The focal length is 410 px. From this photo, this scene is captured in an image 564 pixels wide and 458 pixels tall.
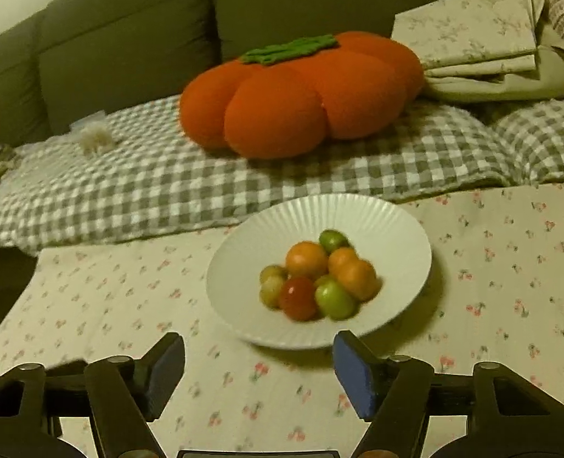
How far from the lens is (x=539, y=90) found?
1.686ft

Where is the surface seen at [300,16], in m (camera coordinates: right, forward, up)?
(0.048, 0.874, 0.501)

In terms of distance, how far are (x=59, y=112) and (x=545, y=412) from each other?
4.250ft

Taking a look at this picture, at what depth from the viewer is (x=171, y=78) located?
970 millimetres

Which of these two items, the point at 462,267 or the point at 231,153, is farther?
the point at 231,153

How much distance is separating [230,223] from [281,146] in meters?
0.117

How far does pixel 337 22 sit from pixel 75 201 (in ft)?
2.243

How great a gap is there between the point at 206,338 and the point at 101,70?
92.9cm

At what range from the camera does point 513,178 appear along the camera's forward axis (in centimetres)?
44.6

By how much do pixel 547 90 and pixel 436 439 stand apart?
54.4 cm

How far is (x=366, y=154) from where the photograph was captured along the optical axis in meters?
0.511

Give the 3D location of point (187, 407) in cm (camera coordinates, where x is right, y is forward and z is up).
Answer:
(-7.7, 31.2, -14.9)

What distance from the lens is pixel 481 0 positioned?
1.936 feet

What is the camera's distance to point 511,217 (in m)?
0.408

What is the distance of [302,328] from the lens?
33.7 centimetres

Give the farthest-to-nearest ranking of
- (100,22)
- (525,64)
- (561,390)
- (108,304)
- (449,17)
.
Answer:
(100,22)
(449,17)
(525,64)
(108,304)
(561,390)

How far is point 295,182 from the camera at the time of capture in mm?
510

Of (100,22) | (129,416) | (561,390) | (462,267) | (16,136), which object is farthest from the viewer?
(16,136)

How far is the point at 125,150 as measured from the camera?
681 mm

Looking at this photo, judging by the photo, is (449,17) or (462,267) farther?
(449,17)

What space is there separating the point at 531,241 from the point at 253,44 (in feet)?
2.607

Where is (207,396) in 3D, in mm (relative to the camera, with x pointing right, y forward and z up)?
(-61, 319, -140)

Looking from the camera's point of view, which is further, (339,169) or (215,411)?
(339,169)
